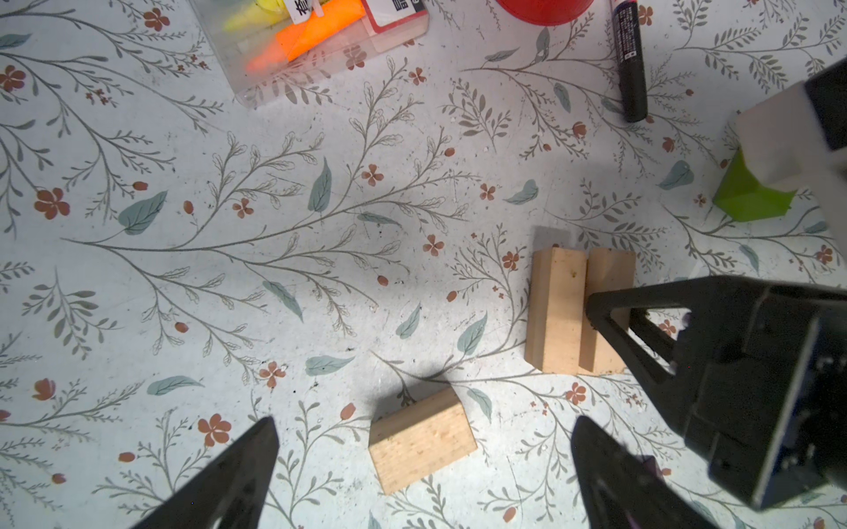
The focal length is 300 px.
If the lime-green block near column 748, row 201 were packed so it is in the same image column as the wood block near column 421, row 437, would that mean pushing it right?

no

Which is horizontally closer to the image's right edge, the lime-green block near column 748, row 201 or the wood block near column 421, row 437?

the lime-green block

